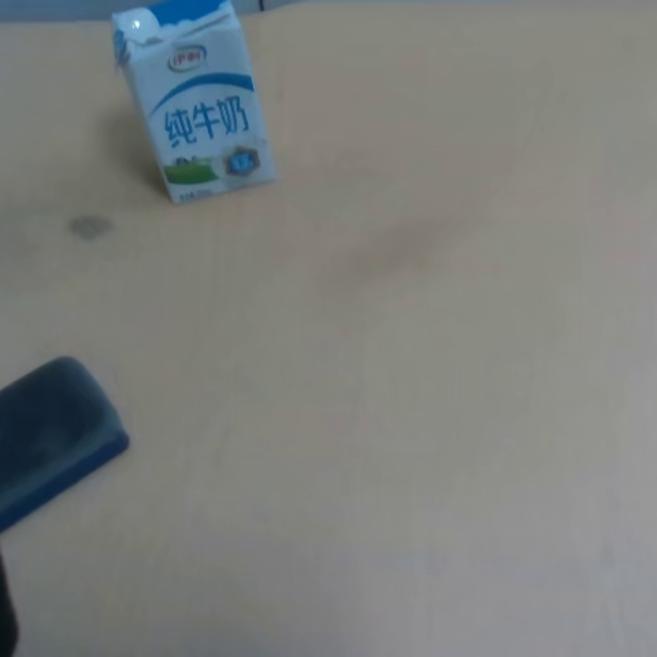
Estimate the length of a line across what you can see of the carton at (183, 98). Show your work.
Actual size ≈ 6.3 cm
Opposite edges: (140, 110), (253, 81)
Apparent size = √((253 - 140)² + (110 - 81)²) = 117 px
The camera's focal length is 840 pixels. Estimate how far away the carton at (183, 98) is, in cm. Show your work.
Depth = focal length × actual size / apparent size = 840 × 6.3 / 117 = 45.2 cm
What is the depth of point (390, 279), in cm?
48.0
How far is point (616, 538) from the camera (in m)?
0.388
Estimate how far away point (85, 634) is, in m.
0.363
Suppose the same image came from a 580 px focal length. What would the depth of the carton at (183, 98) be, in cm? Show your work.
Depth = focal length × actual size / apparent size = 580 × 6.3 / 117 = 31.2 cm
